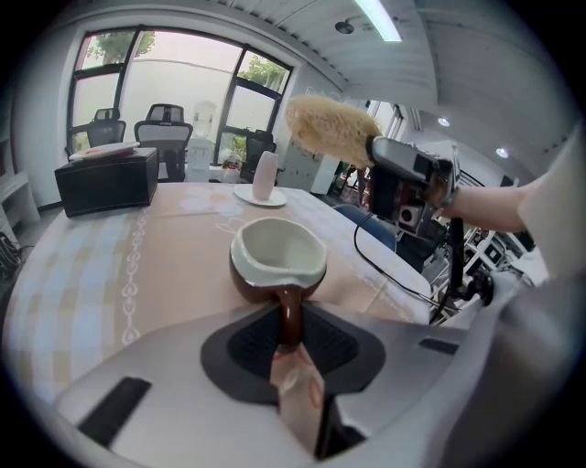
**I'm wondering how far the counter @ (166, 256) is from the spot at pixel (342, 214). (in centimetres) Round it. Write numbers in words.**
Fifty-five centimetres

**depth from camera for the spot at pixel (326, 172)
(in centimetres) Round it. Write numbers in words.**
Two hundred sixty-nine centimetres

